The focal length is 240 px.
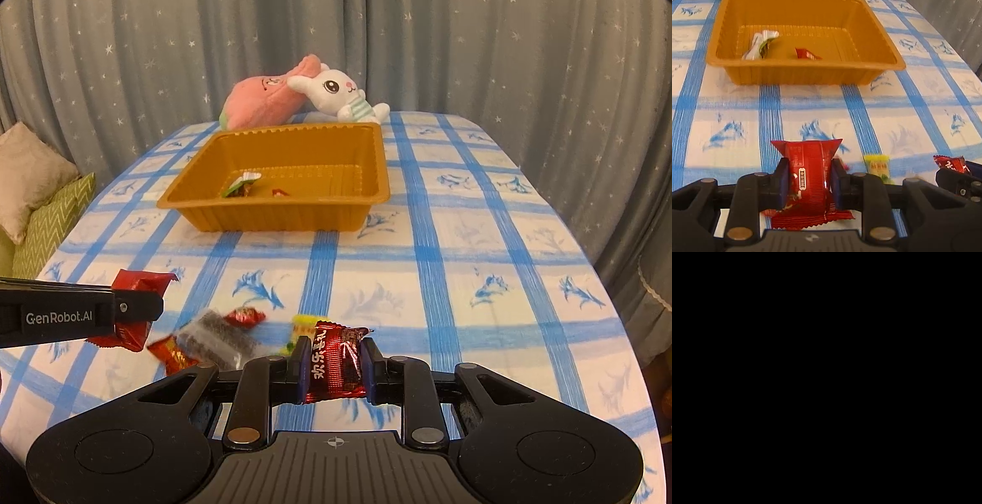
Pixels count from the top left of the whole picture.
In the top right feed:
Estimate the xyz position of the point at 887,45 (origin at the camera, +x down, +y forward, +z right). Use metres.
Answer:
(-0.122, 0.354, 0.095)

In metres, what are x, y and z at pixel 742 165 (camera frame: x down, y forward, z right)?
(0.045, 0.255, -0.091)

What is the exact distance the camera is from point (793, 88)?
34.3cm

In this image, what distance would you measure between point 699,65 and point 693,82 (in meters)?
0.040

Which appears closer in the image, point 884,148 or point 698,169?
point 698,169

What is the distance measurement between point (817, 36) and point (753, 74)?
0.582ft

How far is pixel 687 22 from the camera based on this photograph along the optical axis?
39.6cm

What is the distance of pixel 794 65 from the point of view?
28.5cm

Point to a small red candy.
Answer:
[806,53]

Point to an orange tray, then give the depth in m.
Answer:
[880, 49], 0.370 m

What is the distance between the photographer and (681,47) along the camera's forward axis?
34.9 cm

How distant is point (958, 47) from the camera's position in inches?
42.98

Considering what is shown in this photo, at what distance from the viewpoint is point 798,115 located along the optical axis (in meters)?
0.315

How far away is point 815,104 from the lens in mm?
334

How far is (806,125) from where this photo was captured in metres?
0.308

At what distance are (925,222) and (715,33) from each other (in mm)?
324

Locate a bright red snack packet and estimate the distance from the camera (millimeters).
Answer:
(807, 179), 138 millimeters

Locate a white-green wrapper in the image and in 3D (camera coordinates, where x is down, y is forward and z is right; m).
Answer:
(759, 45), at (-0.120, 0.345, -0.100)

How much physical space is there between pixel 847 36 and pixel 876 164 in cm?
27.8

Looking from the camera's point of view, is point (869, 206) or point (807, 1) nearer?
point (869, 206)

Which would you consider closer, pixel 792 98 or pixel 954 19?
pixel 792 98
